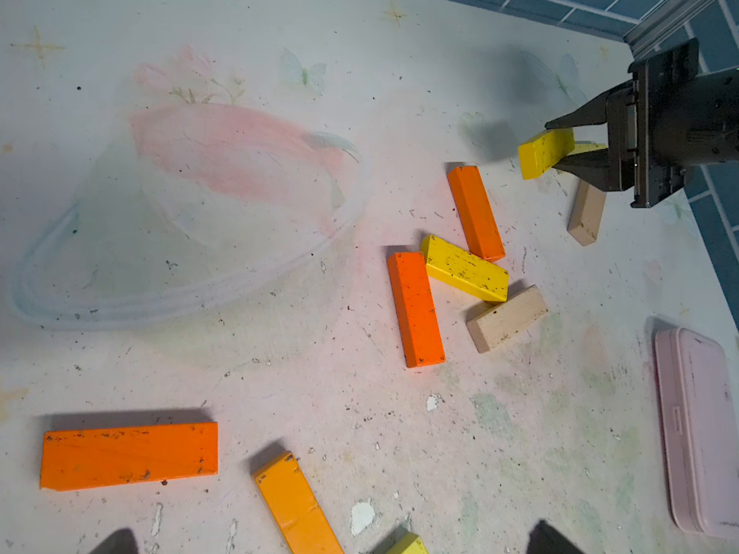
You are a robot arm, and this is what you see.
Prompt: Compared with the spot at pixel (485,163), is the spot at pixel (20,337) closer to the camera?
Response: yes

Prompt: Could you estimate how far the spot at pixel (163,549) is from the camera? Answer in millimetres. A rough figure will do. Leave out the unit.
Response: 208

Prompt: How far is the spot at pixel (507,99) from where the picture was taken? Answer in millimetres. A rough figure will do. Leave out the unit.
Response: 484

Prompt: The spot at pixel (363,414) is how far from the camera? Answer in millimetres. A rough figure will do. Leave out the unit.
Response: 289

